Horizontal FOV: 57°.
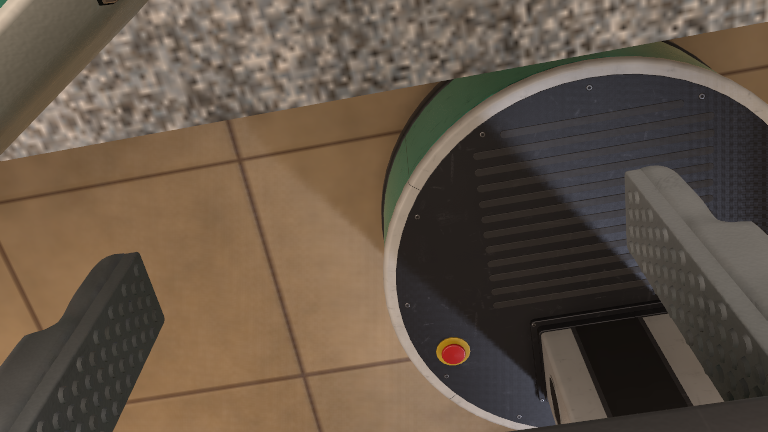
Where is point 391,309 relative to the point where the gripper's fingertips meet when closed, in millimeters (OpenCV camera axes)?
(10, 120, 799)

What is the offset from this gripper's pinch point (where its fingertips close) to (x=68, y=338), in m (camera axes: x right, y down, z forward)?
(-0.060, 0.016, -0.030)

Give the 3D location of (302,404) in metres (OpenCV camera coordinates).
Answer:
(-0.159, 0.368, 1.384)

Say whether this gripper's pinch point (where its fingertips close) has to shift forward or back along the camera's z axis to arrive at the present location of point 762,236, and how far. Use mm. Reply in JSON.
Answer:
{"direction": "back", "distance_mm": 42}

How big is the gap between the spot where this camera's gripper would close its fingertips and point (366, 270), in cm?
108.8

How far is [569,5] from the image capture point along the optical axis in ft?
1.001

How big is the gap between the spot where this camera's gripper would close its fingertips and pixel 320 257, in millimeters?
1079

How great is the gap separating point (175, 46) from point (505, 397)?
840mm

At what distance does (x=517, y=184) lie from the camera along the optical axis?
2.883 feet

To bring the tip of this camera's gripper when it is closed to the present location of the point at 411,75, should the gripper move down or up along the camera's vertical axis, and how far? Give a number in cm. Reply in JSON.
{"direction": "up", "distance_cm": 7.1}

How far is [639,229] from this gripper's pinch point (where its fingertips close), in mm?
56

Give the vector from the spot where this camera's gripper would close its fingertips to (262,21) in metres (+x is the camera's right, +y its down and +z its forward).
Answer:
(-0.052, -0.092, 0.143)

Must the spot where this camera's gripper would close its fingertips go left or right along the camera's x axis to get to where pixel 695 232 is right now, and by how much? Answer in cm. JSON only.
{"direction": "right", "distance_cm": 5.6}

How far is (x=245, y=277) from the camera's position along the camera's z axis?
125.3cm

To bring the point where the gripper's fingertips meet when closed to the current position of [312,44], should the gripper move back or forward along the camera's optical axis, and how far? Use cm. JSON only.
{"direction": "forward", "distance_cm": 14.7}

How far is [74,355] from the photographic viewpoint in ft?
0.426

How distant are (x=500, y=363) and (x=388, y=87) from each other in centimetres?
75.1

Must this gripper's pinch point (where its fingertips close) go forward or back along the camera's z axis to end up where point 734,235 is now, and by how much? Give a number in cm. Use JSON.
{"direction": "back", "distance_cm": 4.1}

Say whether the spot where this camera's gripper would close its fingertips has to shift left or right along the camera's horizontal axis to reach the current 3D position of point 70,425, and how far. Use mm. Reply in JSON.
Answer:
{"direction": "left", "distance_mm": 55}

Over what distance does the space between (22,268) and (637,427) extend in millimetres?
1343
